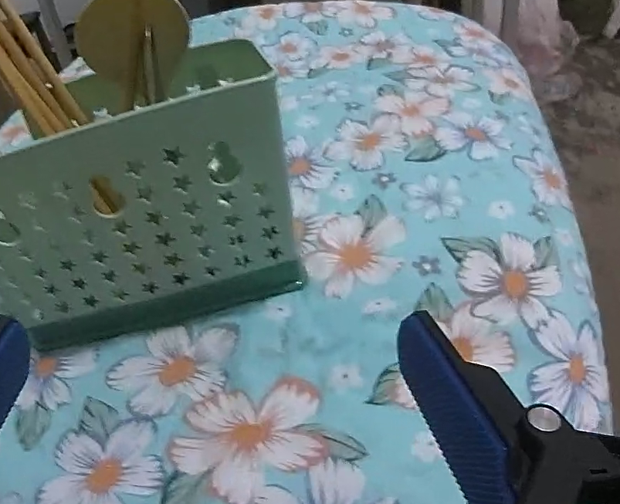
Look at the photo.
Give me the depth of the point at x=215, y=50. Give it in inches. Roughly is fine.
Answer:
approximately 9 in
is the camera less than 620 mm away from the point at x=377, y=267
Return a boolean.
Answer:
true
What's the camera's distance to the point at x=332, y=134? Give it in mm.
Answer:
approximately 392 mm
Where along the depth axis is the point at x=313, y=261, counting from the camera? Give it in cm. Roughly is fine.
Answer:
approximately 31 cm
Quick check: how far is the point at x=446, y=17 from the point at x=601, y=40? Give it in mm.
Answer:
approximately 1640 mm
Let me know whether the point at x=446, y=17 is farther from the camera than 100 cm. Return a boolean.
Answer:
false
